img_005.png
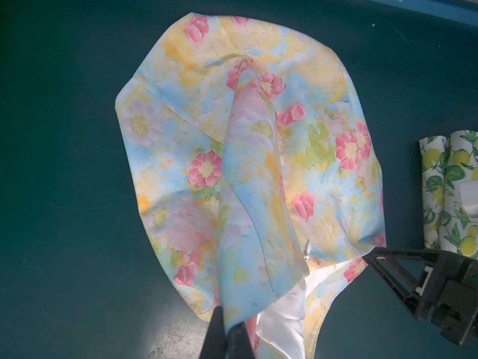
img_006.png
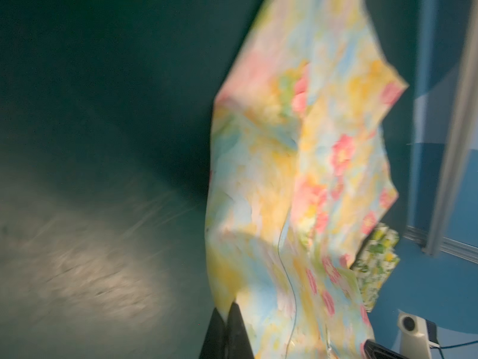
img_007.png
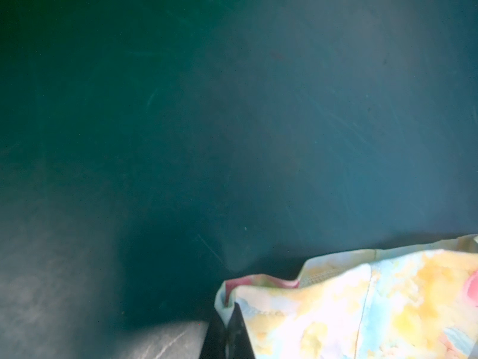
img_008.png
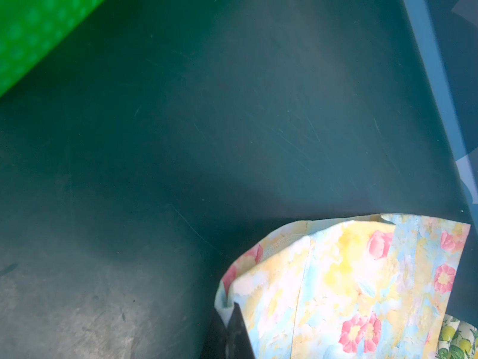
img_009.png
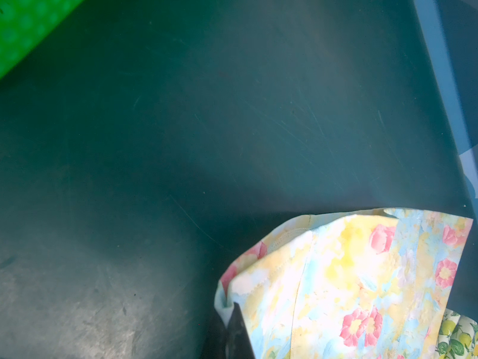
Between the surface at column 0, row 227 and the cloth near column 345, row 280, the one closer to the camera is the surface at column 0, row 227.
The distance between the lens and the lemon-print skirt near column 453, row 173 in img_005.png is 29.4 cm.
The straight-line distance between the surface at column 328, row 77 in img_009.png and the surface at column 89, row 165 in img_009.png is 20.5 cm.
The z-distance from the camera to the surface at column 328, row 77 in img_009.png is 19.8 cm.
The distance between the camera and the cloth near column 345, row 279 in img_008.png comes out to 21.1 cm.
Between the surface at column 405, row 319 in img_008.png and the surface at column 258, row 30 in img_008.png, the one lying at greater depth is the surface at column 405, row 319 in img_008.png.
